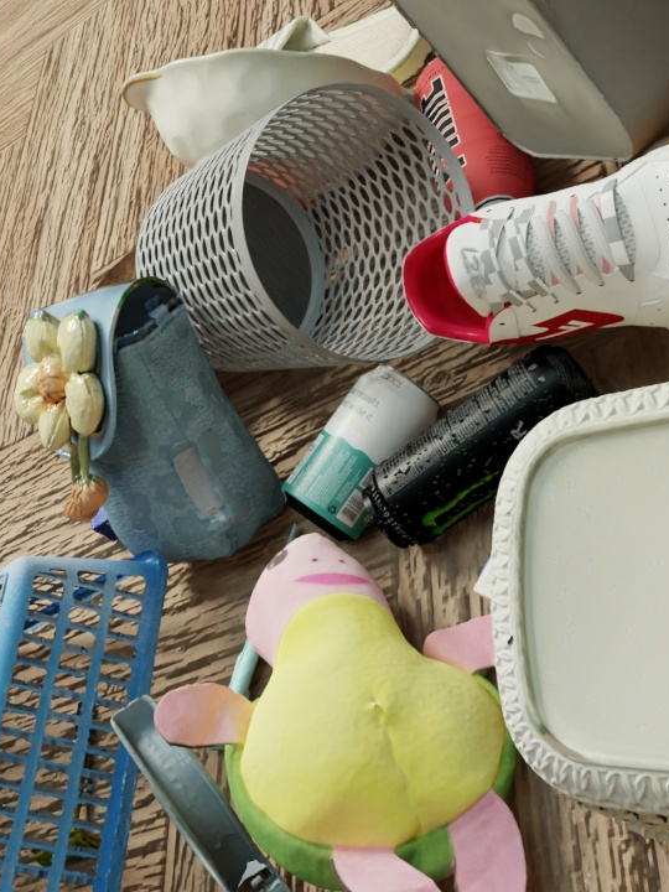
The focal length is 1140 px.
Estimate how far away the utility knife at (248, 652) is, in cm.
69.0
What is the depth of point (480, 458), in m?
0.598
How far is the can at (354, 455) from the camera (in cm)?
68.0
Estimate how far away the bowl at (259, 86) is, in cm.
82.0
